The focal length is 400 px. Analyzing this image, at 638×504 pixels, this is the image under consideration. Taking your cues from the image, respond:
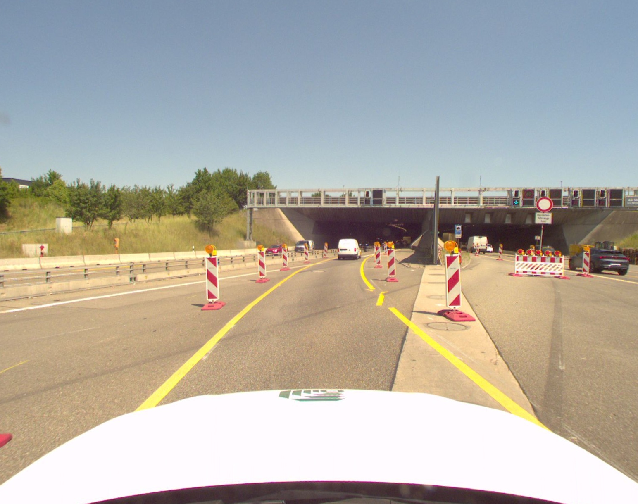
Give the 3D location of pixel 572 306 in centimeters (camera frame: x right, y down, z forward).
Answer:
(631, 134, 1029)

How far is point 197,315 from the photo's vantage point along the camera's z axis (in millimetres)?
8557

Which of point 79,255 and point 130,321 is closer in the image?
point 130,321

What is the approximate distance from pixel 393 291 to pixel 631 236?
6729cm

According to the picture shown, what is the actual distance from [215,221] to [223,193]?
12.0 meters

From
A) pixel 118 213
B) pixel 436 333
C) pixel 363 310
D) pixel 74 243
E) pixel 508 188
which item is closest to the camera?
pixel 436 333

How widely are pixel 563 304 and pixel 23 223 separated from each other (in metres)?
58.7

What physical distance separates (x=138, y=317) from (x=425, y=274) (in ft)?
44.8

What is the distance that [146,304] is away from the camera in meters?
10.5

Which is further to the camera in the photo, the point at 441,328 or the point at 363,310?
the point at 363,310

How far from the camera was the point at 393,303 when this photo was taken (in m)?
10.1

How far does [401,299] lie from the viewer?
34.8ft

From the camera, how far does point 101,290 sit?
1397 cm

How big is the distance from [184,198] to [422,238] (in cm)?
4095

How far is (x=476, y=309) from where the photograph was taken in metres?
9.16

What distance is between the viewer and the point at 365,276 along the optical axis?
1790 centimetres

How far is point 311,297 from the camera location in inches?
442

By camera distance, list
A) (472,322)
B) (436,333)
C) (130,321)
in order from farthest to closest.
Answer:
1. (130,321)
2. (472,322)
3. (436,333)

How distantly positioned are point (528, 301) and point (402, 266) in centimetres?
1380

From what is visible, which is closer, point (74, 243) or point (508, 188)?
point (74, 243)

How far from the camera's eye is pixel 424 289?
42.1 feet

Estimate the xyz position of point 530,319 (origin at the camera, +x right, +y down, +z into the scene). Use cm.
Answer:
(422, 132, 822)

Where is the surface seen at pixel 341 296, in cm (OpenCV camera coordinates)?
(62, 124, 1151)
